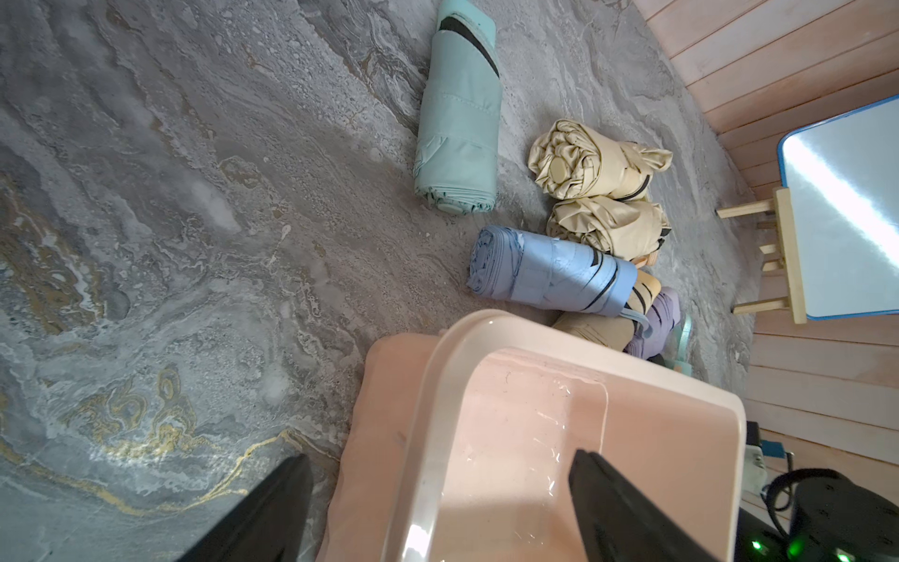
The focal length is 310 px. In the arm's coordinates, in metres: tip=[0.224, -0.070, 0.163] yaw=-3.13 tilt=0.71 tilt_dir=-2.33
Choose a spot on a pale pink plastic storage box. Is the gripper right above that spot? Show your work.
Pale pink plastic storage box: pixel (482, 455)
Where the gripper would land: (331, 367)
Gap right in the image: about 0.133 m
Gap up in the image: about -0.090 m
Image right, in the arm's axes = (cos(yaw), sin(yaw)) = (cos(-3.13), sin(-3.13)) = (-1.000, -0.012)
Image up, in the arm's axes = (-sin(yaw), cos(yaw)) = (0.012, -1.000)
Move = gap right * image right + gap up * image up = 0.133 * (-1.000, -0.012) + (-0.090) * (0.012, -1.000) = (-0.134, 0.088) m
Goal = tip + move = (0.224, -0.070) + (-0.134, 0.088) = (0.090, 0.018) m
Distance to move = sqrt((-0.134)^2 + 0.088^2) = 0.160 m
Lined up (within 0.02 m)? 0.160 >= 0.02, so no
